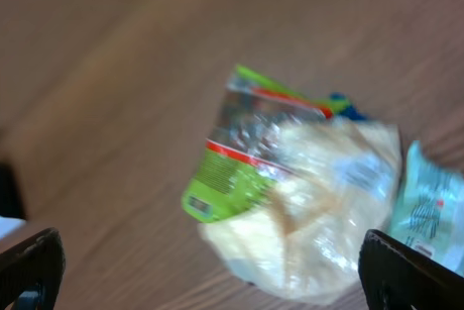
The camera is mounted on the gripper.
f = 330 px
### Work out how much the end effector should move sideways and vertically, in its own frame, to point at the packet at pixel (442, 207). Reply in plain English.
The alignment correction needed for the packet at pixel (442, 207) in the tool frame is 201 millimeters to the right and 110 millimeters down.

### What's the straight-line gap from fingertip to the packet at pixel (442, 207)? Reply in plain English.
Measured from the fingertips, the packet at pixel (442, 207) is 278 millimeters away.

